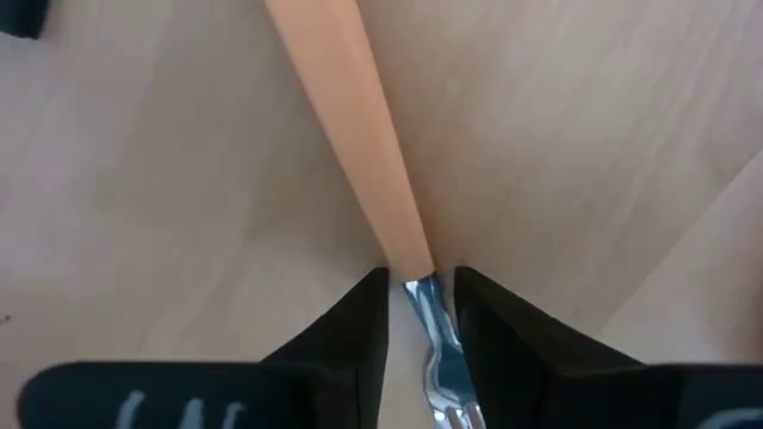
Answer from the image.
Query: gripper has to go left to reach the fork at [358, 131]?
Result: Yes
